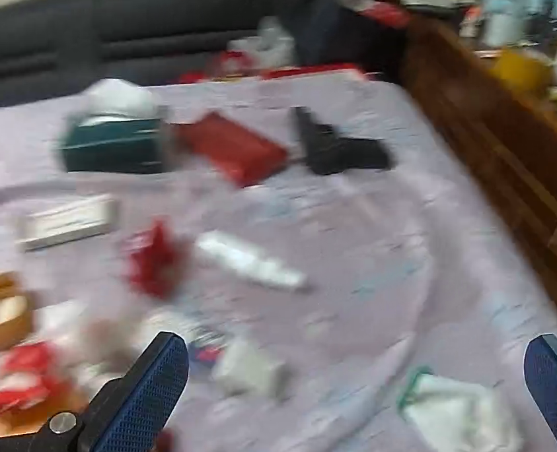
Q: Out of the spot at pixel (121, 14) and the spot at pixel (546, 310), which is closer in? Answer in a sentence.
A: The spot at pixel (546, 310) is nearer.
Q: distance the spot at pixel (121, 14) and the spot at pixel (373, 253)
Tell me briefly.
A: Looks like 130.8 centimetres.
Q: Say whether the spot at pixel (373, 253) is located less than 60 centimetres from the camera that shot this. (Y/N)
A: Y
